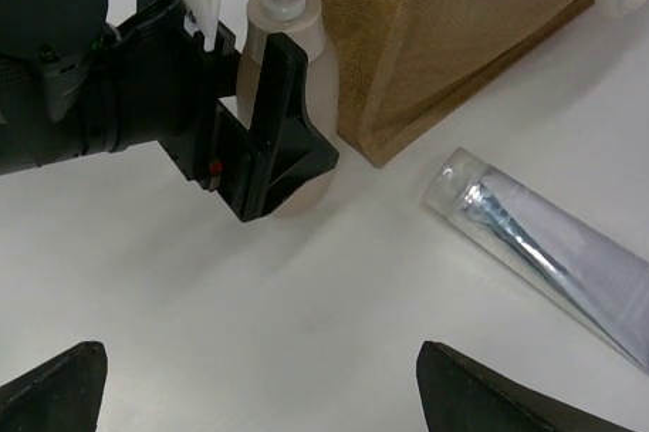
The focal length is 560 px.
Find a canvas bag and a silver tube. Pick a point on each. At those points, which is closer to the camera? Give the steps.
Canvas bag: pixel (428, 14), depth ~ 34.1 cm
Silver tube: pixel (636, 306), depth ~ 37.9 cm
Compare the depths: 34.1 < 37.9
Closer to the camera: canvas bag
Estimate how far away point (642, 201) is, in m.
0.422
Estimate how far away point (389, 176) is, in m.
0.446
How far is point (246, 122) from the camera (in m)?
0.313
